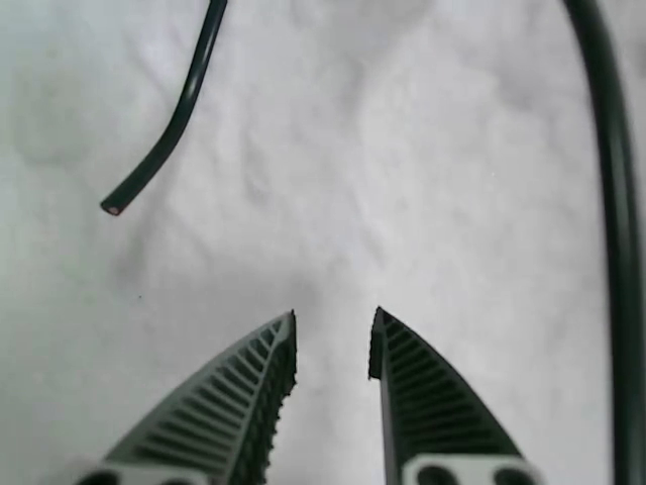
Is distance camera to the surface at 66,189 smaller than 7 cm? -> no
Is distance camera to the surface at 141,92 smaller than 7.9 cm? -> no
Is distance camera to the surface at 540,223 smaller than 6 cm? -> no
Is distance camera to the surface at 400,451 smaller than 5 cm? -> no
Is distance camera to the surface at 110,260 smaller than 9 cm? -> no
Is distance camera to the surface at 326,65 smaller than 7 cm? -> no
